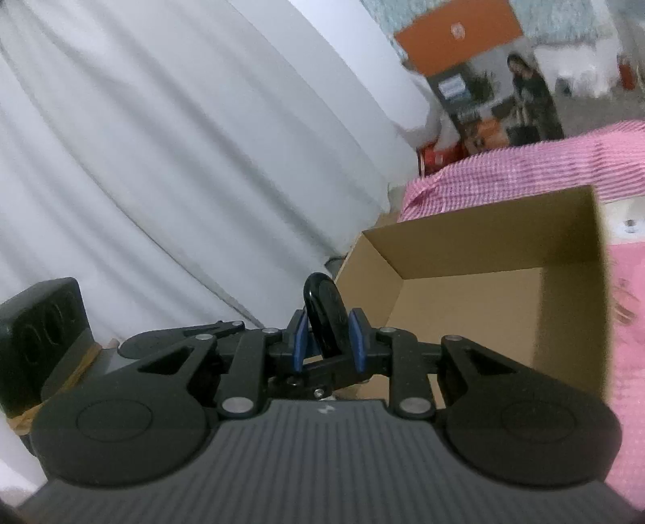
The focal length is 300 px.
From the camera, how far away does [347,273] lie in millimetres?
411

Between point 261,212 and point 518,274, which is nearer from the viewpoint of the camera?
point 518,274

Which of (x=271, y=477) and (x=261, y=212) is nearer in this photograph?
(x=271, y=477)

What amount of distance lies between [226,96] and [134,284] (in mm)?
878

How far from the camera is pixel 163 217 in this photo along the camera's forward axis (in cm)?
103.5

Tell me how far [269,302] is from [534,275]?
1.151m

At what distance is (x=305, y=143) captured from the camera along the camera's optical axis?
4.709 ft

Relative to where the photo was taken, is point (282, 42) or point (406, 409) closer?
point (406, 409)

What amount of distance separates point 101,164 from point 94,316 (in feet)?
1.859

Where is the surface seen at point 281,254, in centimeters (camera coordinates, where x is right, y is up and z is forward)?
(-21.2, 0.4, 136.6)

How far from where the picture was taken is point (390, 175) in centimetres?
181.3

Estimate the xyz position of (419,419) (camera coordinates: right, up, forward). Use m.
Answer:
(0.019, -0.035, 0.056)

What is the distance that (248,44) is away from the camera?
1.194 metres

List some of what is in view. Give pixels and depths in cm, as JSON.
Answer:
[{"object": "fob", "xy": [325, 312], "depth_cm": 13.7}, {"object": "box", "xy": [476, 298], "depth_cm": 36.2}]

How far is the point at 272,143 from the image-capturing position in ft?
4.334

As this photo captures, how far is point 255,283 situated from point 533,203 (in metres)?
1.158

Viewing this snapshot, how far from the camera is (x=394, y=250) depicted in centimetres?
43.7

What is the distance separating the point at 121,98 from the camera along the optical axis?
0.882 meters
